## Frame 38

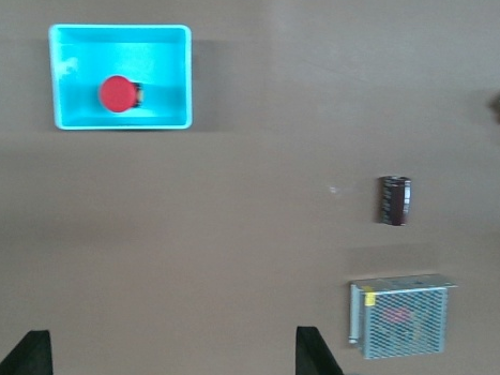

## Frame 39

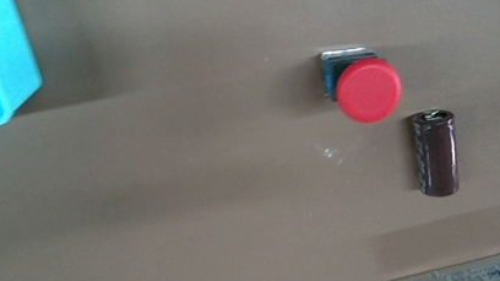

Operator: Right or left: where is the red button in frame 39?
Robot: Right
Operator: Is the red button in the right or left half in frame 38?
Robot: Left
